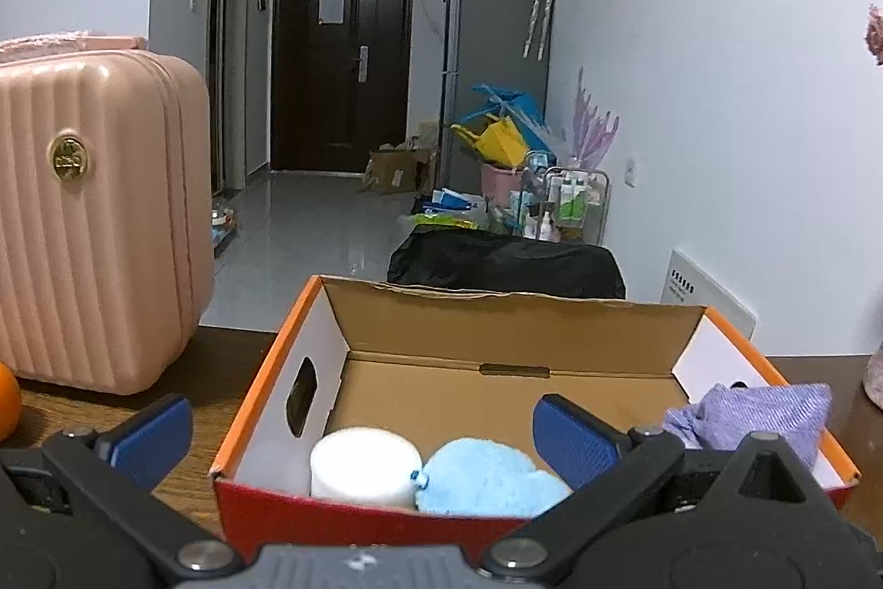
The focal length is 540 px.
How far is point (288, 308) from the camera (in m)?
2.21
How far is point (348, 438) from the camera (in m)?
0.28
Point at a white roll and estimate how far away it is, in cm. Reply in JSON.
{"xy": [364, 466], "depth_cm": 26.2}
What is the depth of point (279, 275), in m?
2.53
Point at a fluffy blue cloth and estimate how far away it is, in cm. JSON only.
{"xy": [489, 480], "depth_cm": 23.9}
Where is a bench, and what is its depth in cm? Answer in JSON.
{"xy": [225, 383], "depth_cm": 38.4}
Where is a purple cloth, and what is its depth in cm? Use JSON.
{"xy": [754, 412], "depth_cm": 23.9}
